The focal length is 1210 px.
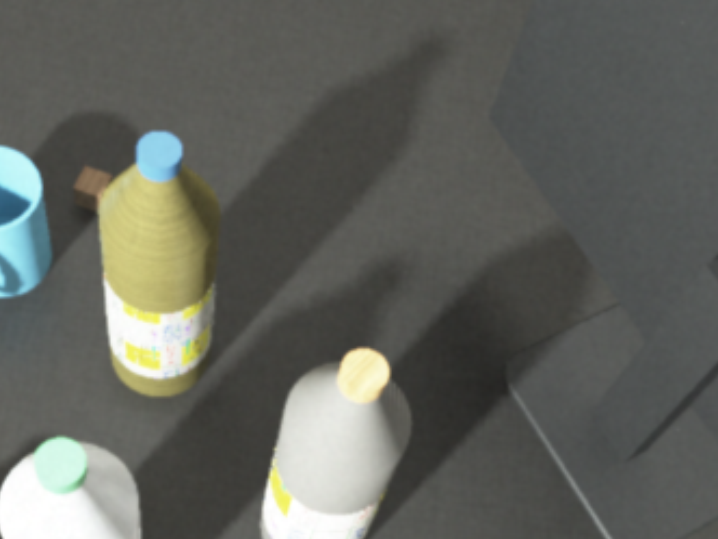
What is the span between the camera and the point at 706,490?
1.084 m

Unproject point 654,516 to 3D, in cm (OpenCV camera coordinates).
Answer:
(26.1, 21.8, 106.4)

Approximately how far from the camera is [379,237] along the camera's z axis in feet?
3.875

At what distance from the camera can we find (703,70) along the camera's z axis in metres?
0.843

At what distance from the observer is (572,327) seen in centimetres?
114.9

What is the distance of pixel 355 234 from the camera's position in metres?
1.179

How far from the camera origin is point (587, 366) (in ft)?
3.708

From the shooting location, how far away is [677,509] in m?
1.071

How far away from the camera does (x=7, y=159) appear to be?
104.8 cm

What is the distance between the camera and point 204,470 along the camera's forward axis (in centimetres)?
103.7
